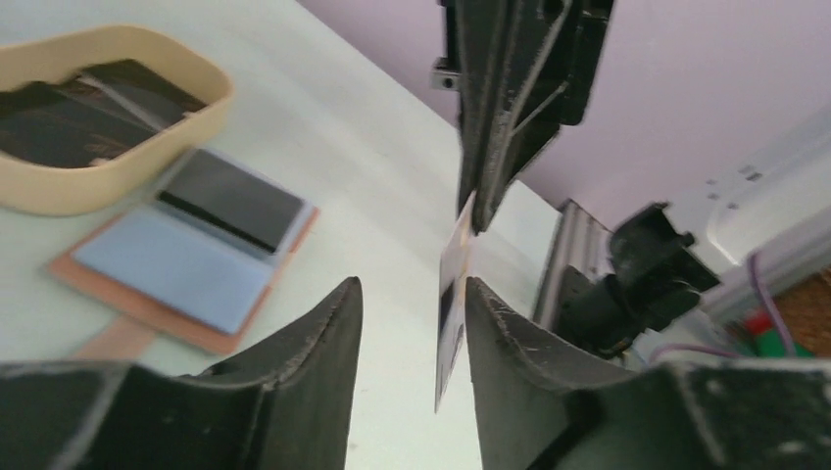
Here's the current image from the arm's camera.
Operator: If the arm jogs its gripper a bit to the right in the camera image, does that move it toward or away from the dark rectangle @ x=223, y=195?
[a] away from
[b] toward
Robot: [a]
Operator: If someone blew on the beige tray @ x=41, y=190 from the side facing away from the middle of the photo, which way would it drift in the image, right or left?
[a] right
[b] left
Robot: [a]
